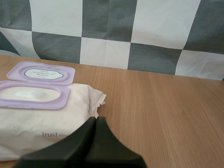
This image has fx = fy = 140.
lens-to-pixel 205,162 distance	21.6 cm
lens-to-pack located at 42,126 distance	17.2 cm
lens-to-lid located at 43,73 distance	26.2 cm
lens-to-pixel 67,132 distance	16.9 cm
